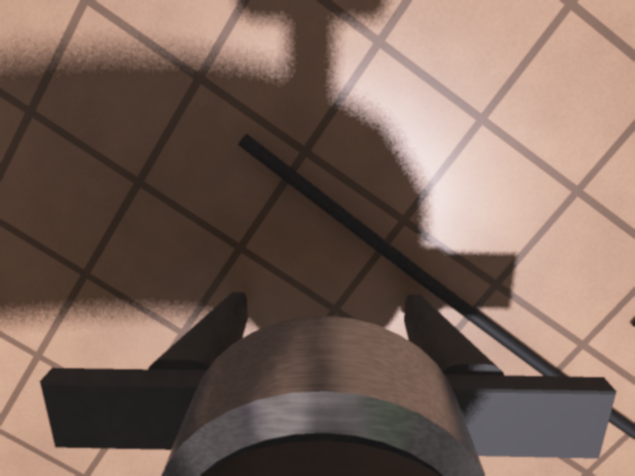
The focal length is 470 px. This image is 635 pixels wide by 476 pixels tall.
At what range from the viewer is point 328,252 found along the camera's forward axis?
0.157 meters

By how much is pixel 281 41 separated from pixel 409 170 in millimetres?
55

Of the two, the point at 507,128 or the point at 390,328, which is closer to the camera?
the point at 507,128

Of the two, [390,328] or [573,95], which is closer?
[573,95]

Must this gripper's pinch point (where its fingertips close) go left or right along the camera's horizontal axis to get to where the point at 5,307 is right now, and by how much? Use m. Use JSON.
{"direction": "left", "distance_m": 0.112}

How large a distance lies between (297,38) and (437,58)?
4.1 centimetres

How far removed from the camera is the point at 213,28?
5.48 inches

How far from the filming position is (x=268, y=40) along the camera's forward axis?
0.140m

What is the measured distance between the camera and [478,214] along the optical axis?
152 millimetres

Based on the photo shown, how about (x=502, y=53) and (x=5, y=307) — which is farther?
(x=5, y=307)

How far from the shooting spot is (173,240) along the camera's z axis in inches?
6.22

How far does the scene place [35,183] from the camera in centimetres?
15.4

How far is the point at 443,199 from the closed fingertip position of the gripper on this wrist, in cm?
5.1

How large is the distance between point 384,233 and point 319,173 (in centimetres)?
2.9

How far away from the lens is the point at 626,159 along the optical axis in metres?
0.146

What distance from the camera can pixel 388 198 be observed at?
15.2 centimetres

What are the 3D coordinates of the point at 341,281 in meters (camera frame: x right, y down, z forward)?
(0.008, 0.015, 0.160)

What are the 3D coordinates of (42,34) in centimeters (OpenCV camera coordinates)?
(-8.2, -6.1, 14.1)

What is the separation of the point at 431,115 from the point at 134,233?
0.103 m

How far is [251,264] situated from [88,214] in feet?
0.183

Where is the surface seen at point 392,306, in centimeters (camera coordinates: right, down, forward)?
(2.6, 2.4, 16.2)

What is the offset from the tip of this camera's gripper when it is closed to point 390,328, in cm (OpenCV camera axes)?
(2.3, 0.8, 0.9)

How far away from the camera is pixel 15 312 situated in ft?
0.549

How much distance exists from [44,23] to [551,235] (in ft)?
0.554
